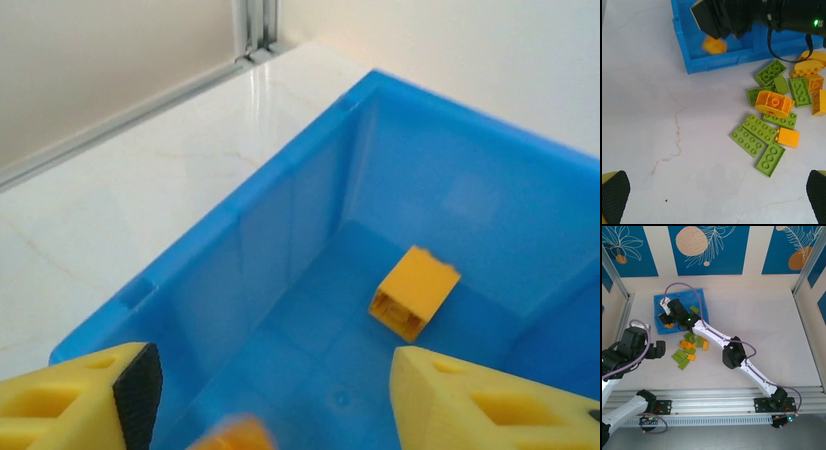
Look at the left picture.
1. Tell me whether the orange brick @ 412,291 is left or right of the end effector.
Right.
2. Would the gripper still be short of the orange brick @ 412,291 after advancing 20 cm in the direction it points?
Nope.
